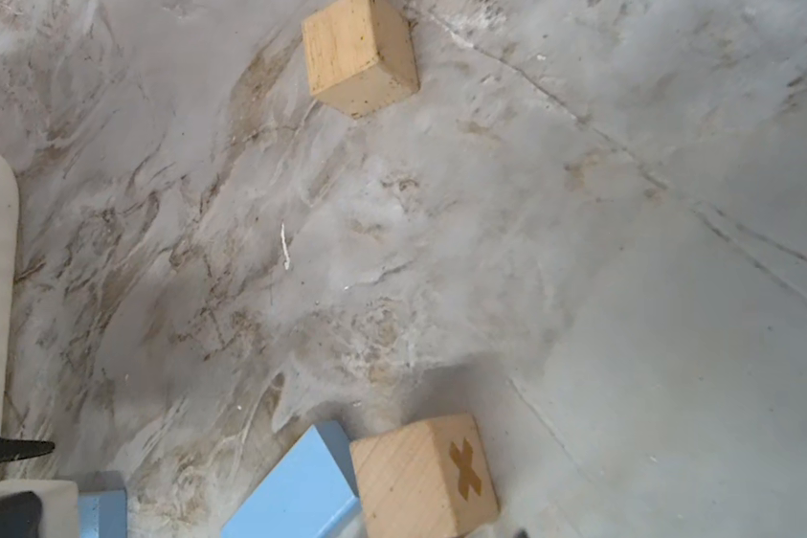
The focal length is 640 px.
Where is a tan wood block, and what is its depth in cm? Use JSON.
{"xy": [421, 466], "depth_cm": 18.3}
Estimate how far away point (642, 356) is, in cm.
18.2
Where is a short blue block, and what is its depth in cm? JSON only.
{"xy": [300, 506], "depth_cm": 22.5}
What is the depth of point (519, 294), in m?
0.206
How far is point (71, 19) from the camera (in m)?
0.392
